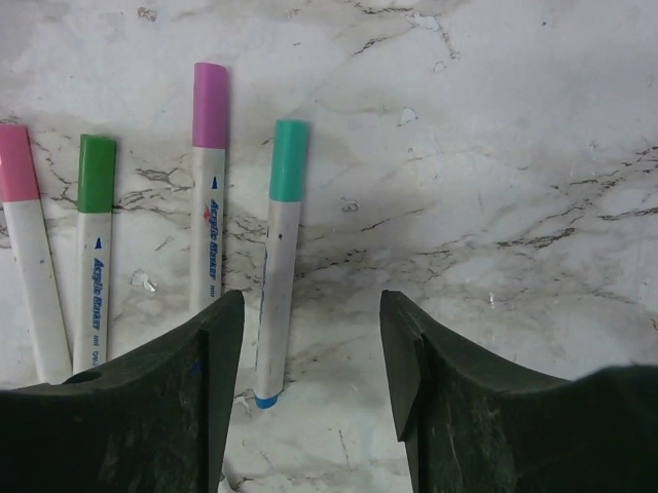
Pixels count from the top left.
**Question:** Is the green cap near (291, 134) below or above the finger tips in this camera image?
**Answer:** above

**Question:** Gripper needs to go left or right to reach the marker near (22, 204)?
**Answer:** left

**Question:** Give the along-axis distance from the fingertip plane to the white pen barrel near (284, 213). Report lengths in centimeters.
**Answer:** about 3.1cm

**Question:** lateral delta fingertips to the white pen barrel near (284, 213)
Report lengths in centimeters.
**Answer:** 1.1cm to the left

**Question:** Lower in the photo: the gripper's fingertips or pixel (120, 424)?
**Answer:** pixel (120, 424)

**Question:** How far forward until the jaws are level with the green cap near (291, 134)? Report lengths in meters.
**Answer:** about 0.048m

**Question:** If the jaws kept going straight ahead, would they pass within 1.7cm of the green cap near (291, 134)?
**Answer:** no

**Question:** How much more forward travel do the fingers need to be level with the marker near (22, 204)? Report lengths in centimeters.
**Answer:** about 4.0cm

